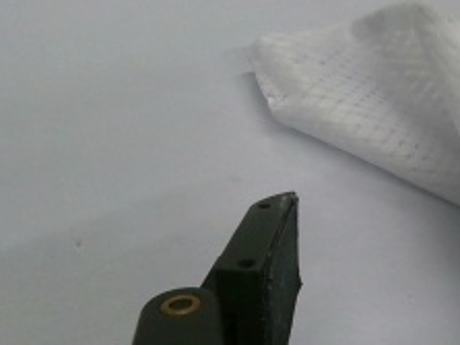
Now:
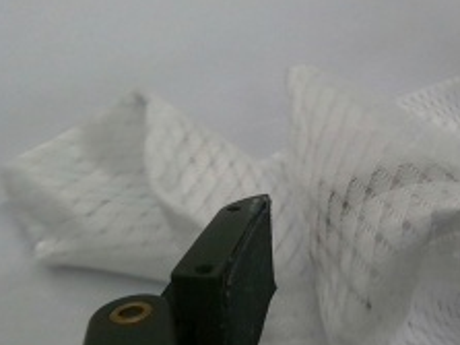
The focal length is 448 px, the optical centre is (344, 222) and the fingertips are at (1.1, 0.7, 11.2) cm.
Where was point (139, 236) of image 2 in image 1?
[352, 119]
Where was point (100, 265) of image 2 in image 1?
[311, 132]
